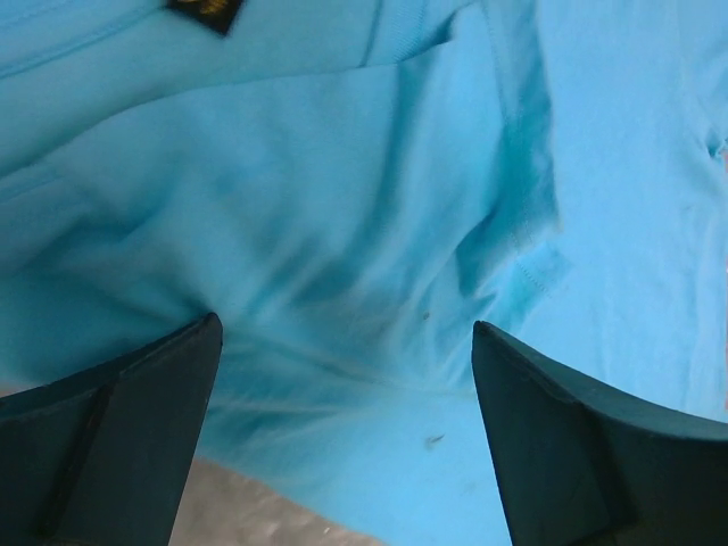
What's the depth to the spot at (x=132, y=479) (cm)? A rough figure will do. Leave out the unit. 9
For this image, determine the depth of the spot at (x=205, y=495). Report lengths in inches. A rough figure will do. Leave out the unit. 7
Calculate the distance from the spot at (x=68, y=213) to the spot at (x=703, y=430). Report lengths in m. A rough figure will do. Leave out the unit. 0.15
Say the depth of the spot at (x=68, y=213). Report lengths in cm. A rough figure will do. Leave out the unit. 12
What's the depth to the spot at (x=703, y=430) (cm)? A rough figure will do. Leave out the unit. 6
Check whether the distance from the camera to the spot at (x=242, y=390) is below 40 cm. Yes.
